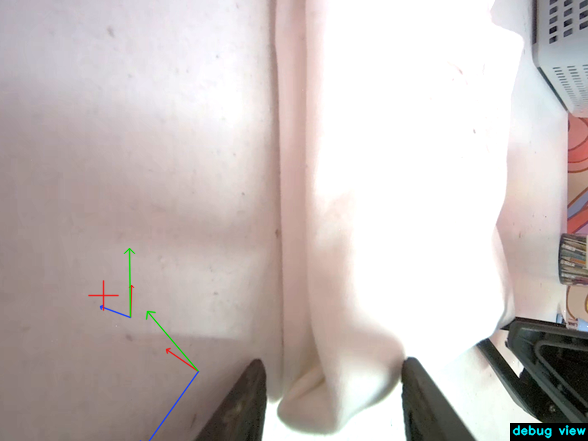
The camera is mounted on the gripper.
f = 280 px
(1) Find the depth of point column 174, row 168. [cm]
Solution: about 8.2 cm
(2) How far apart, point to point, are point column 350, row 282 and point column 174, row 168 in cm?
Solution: about 5.8 cm
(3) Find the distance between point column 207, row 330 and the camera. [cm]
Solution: about 9.1 cm
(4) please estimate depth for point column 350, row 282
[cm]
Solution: about 8.3 cm
